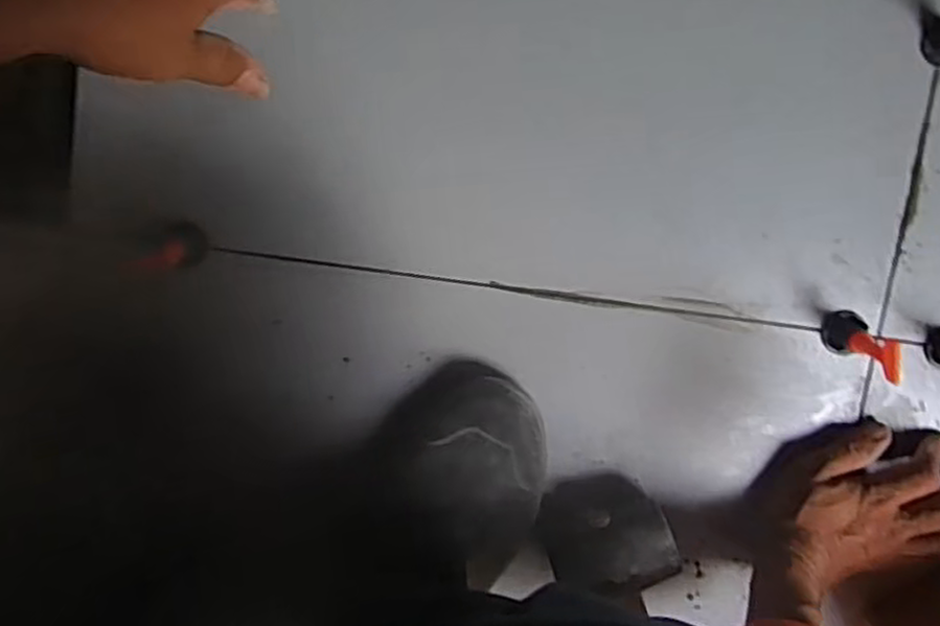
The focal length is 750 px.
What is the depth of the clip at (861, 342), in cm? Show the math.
Edges: (819, 321), (902, 365)
Real span ≈ 6.5 cm
Span in pixels = sqrt((902 - 819)^2 + (365 - 321)^2) = 94 px
Depth = focal length * real span / span in pixels = 750 * 6.5 / 94 = 51.9 cm
